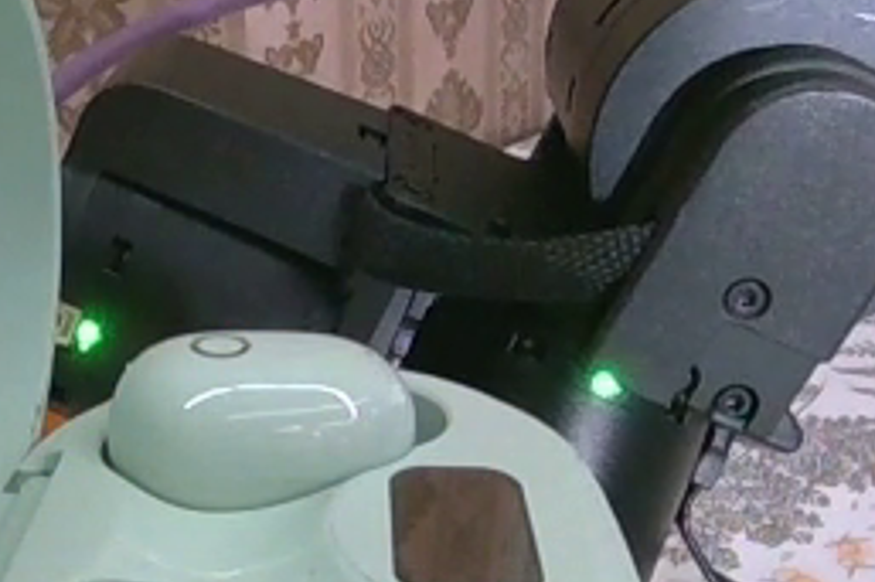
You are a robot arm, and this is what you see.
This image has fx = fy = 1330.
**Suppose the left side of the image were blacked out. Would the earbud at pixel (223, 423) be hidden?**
yes

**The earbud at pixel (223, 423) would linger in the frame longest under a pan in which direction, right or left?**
left

